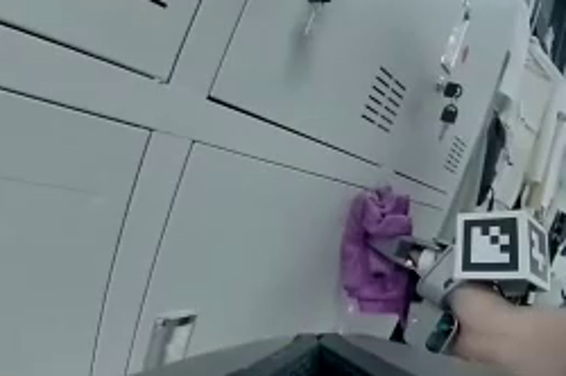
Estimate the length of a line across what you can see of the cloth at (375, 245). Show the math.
Real size ≈ 15.0 cm
Opposite edges: (375, 191), (375, 311)
Size in the image = 311 - 191 = 120 px
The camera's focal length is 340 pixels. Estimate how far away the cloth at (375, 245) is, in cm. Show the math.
Distance = focal length * real size / size in the image = 340 * 15.0 / 120 = 42.5 cm
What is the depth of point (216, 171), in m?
0.25
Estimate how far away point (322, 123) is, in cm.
31.9
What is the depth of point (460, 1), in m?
0.44
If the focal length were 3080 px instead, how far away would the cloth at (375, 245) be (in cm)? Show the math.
Distance = focal length * real size / size in the image = 3080 * 15.0 / 120 = 385.0 cm
